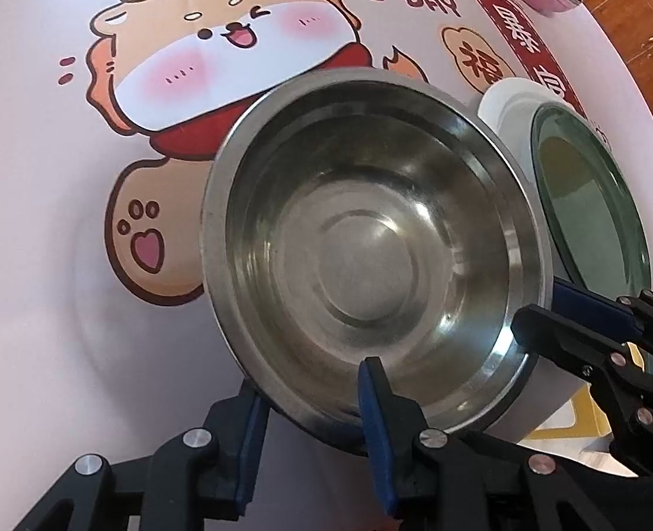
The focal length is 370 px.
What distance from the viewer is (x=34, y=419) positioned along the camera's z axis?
11.0 centimetres

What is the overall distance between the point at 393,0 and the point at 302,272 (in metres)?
0.241

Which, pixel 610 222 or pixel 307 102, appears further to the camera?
pixel 610 222

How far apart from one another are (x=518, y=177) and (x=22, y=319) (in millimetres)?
236

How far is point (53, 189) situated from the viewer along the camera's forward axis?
132mm

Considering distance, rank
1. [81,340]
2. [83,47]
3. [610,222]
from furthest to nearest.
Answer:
[610,222]
[83,47]
[81,340]

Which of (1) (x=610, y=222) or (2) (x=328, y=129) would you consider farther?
(1) (x=610, y=222)

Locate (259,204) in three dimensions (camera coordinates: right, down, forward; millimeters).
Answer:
(-26, -24, 140)

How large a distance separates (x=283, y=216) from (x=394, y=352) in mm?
79

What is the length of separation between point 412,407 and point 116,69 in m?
0.208

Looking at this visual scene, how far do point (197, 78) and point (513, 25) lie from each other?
1.151 feet

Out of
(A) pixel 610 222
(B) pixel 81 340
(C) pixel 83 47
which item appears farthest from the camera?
(A) pixel 610 222

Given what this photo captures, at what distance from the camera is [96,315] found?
130 mm

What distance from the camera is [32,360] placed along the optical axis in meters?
0.115

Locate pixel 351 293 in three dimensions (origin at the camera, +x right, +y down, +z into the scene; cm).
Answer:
(1.1, 1.3, 16.5)

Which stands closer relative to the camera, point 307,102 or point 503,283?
point 307,102

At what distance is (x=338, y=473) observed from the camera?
0.490ft

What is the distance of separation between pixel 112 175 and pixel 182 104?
5.0 centimetres

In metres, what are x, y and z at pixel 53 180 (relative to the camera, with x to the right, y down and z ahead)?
(-0.127, -0.042, 0.132)

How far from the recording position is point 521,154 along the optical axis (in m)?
0.190

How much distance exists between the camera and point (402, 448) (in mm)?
76

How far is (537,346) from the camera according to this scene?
0.129 meters

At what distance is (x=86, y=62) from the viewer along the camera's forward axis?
0.147m
